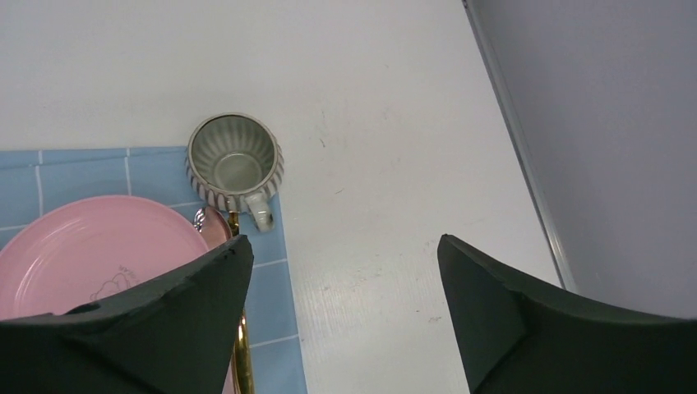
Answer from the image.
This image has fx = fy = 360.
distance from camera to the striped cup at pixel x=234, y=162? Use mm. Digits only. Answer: 418
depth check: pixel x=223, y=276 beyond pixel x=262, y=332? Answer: No
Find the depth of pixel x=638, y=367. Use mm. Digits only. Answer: 52
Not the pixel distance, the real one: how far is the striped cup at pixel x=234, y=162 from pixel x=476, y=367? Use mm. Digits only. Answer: 367
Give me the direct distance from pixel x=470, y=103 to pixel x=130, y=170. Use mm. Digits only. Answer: 464
